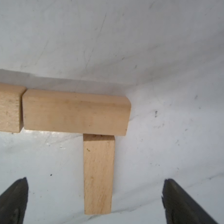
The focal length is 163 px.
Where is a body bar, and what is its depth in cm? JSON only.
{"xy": [75, 112], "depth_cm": 11.5}
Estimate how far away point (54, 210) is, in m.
0.164
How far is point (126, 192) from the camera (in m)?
0.161
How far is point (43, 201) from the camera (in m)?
0.159
